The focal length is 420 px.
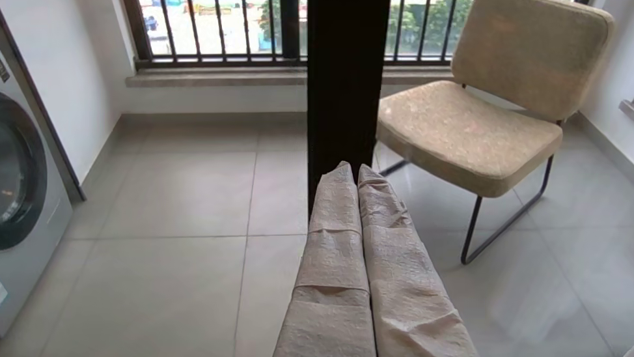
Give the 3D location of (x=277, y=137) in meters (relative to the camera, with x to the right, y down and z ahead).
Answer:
(-0.197, -0.200, 2.198)

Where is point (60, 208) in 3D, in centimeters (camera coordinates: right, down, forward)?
(-97.7, 11.8, 160.2)

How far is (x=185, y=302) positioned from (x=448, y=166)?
3.306ft

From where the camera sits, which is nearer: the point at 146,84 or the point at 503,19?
the point at 503,19

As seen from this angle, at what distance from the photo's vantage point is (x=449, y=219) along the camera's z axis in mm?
1723

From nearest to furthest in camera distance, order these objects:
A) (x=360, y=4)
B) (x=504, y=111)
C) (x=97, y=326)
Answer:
1. (x=360, y=4)
2. (x=97, y=326)
3. (x=504, y=111)

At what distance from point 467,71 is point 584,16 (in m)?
0.470

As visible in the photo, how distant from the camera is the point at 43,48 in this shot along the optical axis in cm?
159.4

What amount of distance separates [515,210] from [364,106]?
4.845 feet

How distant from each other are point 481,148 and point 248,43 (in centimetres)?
130.0

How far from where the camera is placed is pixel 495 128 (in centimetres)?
157.6

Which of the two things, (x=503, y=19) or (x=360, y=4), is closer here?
(x=360, y=4)

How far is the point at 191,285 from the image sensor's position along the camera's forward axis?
1483 mm

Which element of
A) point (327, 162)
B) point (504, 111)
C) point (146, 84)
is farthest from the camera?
point (146, 84)

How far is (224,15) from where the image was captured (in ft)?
6.827

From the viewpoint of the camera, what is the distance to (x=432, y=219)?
1733mm

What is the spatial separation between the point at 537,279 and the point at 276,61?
158.0 centimetres

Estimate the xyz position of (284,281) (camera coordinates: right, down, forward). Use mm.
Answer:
(-115, 376, 1500)

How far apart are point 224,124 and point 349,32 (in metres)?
1.881

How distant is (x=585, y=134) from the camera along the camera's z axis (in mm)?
2187

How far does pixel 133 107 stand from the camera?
224.1cm

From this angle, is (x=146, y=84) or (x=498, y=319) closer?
(x=498, y=319)

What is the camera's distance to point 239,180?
194.4 centimetres
